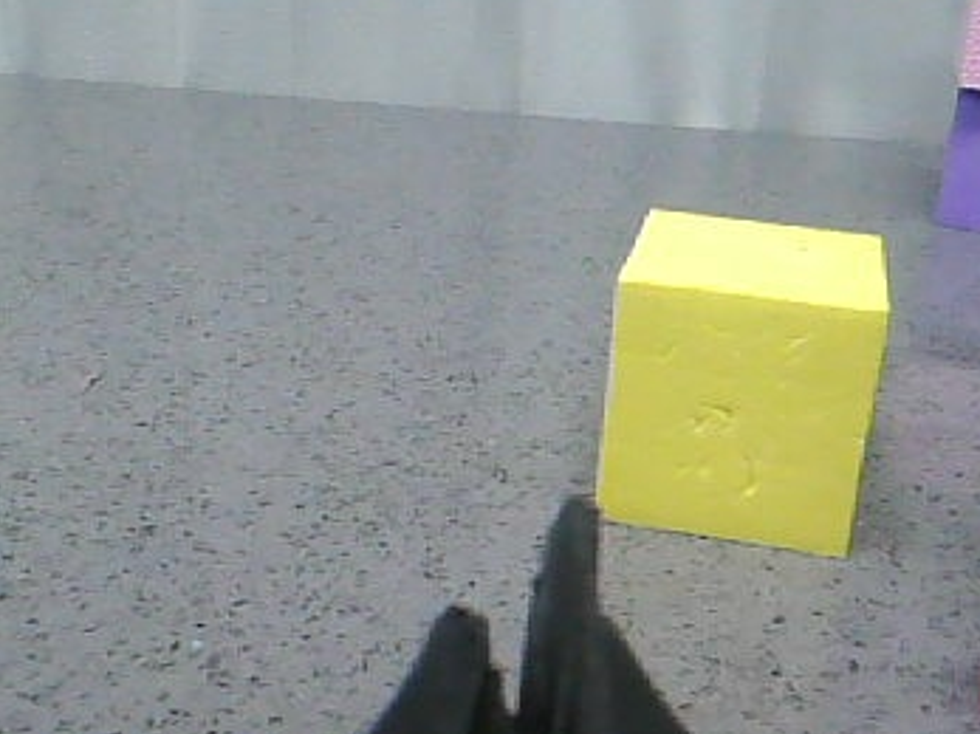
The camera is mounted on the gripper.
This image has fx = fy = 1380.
Is a finger opening of 4 centimeters too small for the yellow cube at pixel x=747, y=326?
[A] Yes [B] No
Answer: A
Which horizontal direction should the yellow cube at pixel x=747, y=326 be moved so that it is in the centre of the image, not off to one side?
[A] left [B] right
Answer: A
